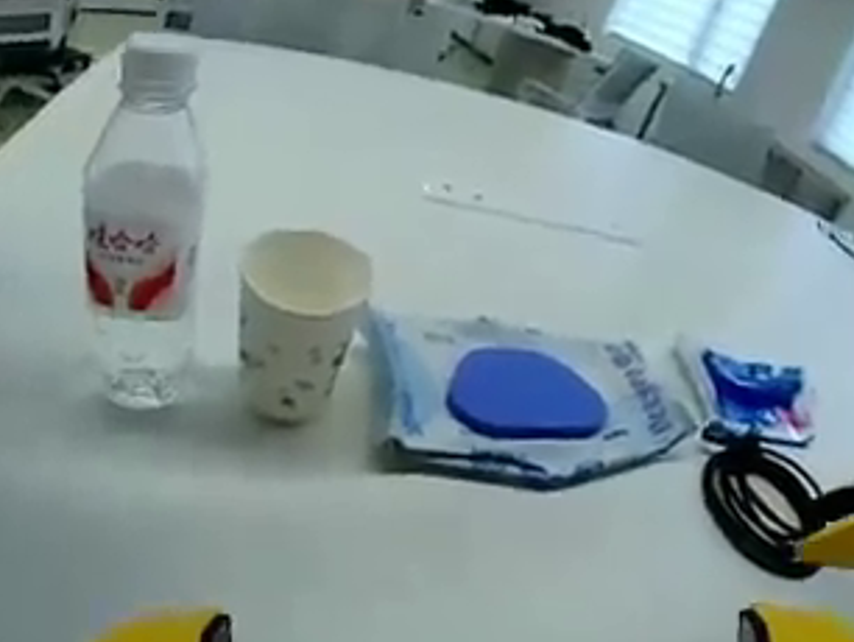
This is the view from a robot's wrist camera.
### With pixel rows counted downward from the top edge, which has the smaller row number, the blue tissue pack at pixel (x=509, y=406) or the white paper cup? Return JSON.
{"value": "the white paper cup"}

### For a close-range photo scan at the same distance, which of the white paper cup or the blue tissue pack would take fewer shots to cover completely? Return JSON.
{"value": "the white paper cup"}

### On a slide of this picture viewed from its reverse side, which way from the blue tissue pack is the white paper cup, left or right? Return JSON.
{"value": "right"}

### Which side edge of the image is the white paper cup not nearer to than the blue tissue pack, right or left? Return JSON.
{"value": "right"}

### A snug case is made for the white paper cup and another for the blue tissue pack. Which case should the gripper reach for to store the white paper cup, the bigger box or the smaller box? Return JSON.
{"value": "the smaller box"}

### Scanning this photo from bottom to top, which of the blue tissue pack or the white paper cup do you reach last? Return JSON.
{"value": "the white paper cup"}

